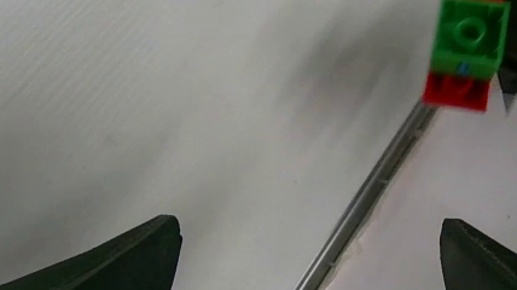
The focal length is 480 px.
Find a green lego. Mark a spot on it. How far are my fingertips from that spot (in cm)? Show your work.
Where the fingertips would meet: at (307, 228), depth ≈ 14.9 cm
Green lego: at (469, 46), depth ≈ 22.4 cm
Forward = object depth - fingertip depth = 22.4 - 14.9 = 7.5 cm
Right of the fingertips ≈ 7.4 cm
Down from the fingertips ≈ -7.8 cm
Distance = √(forward² + right² + down²) = √(7.5² + 7.4² + (-7.8)²) = 13.1 cm
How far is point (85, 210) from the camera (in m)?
0.258
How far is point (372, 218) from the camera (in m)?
0.449
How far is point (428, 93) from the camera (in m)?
0.241
